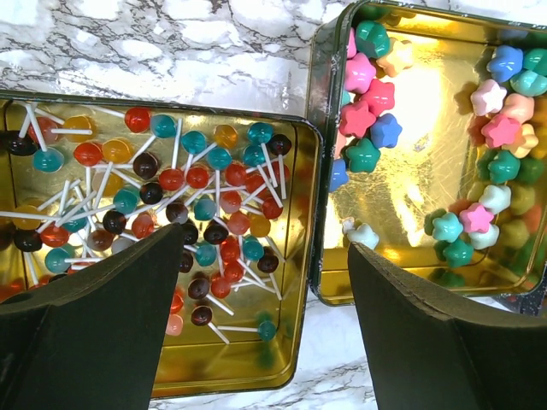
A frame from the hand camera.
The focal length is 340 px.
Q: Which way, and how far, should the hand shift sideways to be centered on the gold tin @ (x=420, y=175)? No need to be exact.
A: 4 in to the right
